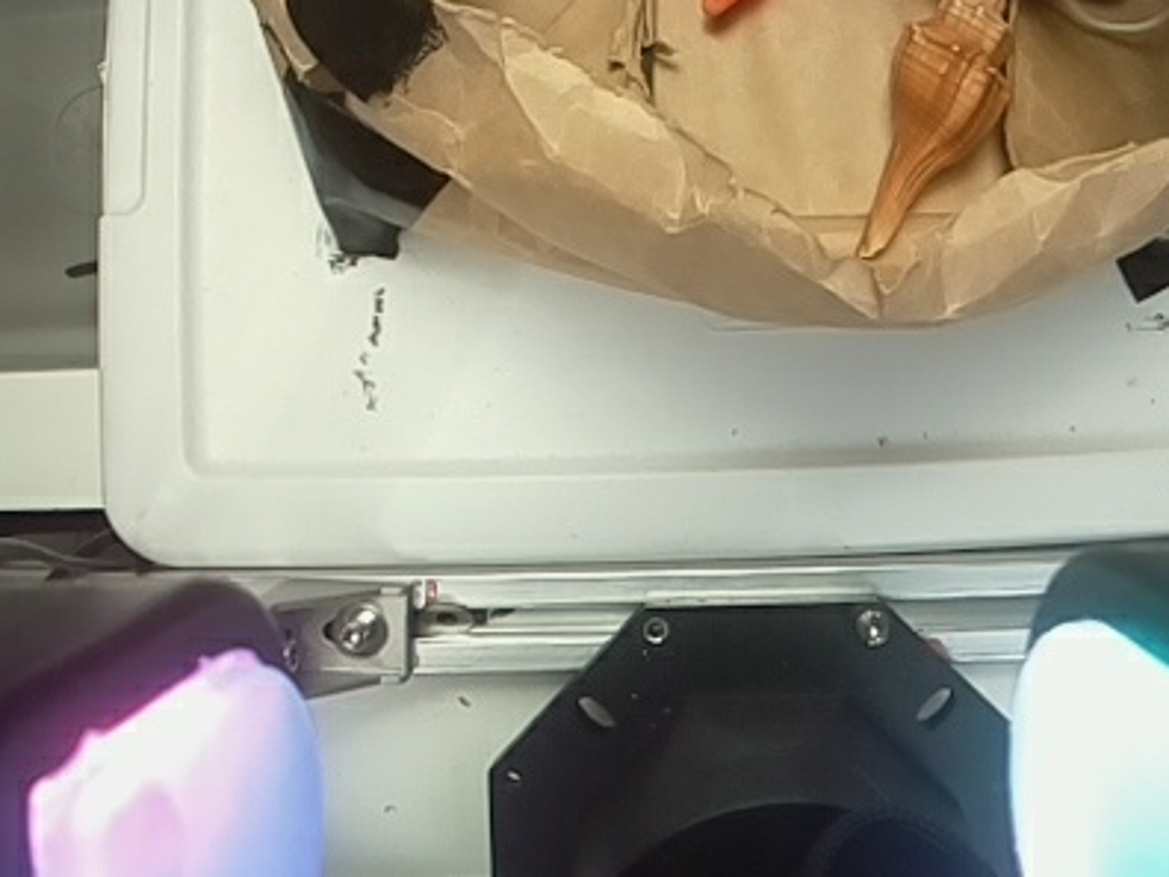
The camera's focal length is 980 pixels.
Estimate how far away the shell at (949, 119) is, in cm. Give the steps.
Real size ≈ 2.7 cm
Opposite edges: (894, 109), (992, 128)
Size in pixels = √((992 − 894)² + (128 − 109)²) = 100 px
Depth = focal length × real size / size in pixels = 980 × 2.7 / 100 = 26.5 cm
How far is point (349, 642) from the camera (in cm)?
27.4
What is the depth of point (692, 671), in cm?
25.8
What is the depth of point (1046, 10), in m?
0.280
